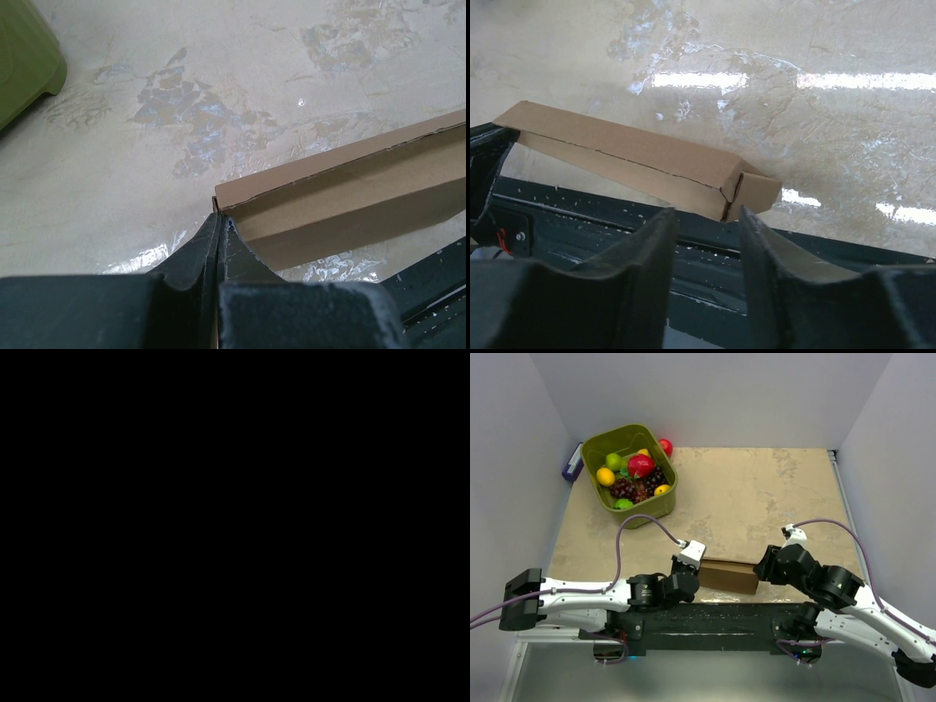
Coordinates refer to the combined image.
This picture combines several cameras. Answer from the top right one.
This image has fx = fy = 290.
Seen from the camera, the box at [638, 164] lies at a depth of 0.183 m.
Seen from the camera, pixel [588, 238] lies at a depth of 0.400 m.
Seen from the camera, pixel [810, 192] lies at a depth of 0.276 m.
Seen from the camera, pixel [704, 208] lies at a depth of 0.177 m.
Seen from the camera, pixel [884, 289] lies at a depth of 0.032 m.
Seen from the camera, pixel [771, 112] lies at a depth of 0.280 m.
